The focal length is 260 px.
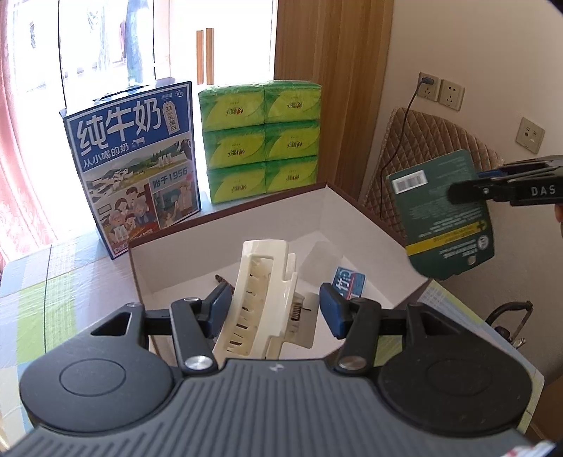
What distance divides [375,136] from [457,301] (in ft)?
2.398

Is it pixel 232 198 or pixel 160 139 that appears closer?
pixel 160 139

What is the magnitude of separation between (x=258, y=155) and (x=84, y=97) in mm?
1400

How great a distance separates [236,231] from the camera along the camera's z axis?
402 mm

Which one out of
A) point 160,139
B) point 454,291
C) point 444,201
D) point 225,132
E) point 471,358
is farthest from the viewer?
point 454,291

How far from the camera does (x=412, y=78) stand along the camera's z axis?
2.339ft

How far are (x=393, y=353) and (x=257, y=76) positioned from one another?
0.668m

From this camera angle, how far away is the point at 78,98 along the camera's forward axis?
1.058 metres

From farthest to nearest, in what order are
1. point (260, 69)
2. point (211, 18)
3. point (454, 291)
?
point (454, 291)
point (211, 18)
point (260, 69)

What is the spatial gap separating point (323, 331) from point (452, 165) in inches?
10.92

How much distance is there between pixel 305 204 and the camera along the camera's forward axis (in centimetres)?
45.2

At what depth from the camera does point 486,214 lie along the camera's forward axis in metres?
0.182

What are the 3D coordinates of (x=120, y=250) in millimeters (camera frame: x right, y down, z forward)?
(-292, 50, 429)

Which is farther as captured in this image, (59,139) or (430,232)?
(59,139)

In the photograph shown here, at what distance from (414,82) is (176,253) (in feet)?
2.908

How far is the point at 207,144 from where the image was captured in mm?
490

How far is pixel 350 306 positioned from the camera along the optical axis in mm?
104

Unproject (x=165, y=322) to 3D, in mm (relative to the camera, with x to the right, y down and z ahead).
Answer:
(-43, 39, 91)

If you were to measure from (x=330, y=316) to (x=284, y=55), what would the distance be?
24.00 inches

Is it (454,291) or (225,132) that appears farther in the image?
(454,291)

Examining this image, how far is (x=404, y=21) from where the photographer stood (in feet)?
2.036

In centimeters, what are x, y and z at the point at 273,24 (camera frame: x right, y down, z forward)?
(-0.6, -45.6, 47.3)

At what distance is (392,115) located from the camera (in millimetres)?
792
